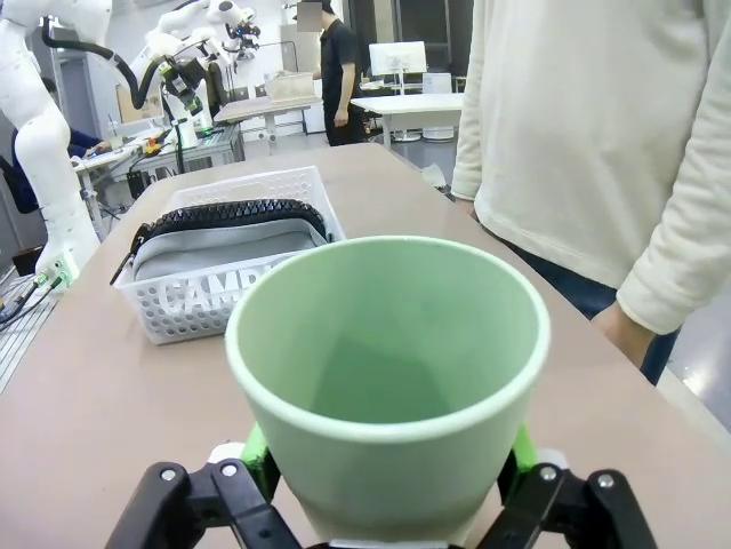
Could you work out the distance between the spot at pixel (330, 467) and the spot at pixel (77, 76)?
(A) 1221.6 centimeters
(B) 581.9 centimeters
(B) 581.9 centimeters
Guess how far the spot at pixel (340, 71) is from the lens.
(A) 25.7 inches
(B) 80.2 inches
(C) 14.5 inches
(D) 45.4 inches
(B) 80.2 inches
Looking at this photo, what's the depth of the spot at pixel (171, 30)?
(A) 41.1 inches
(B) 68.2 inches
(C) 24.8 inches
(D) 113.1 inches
(B) 68.2 inches
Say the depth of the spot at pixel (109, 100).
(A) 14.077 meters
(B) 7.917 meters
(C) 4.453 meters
(C) 4.453 meters
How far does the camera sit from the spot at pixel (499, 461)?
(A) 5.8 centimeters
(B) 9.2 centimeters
(B) 9.2 centimeters
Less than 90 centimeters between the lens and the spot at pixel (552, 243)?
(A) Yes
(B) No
(A) Yes
